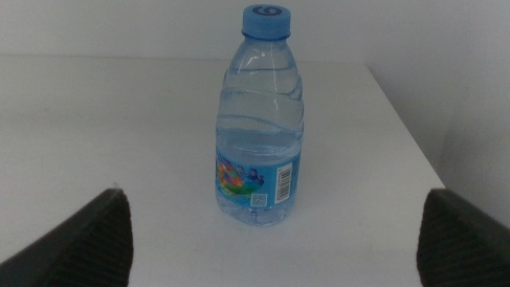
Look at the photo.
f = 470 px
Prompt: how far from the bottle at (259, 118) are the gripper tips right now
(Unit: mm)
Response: 209 mm.

